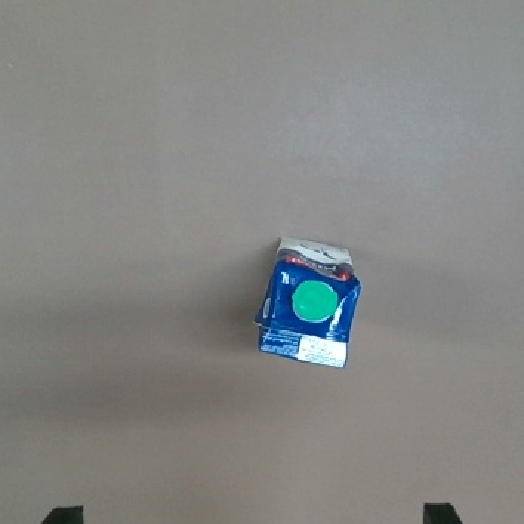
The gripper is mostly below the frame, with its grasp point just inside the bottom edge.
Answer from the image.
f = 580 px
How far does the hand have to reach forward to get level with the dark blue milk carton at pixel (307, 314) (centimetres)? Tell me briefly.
28 cm.
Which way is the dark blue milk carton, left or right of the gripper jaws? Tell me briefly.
Should be right.
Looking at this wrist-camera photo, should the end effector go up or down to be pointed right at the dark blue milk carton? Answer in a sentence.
Move up in the image.
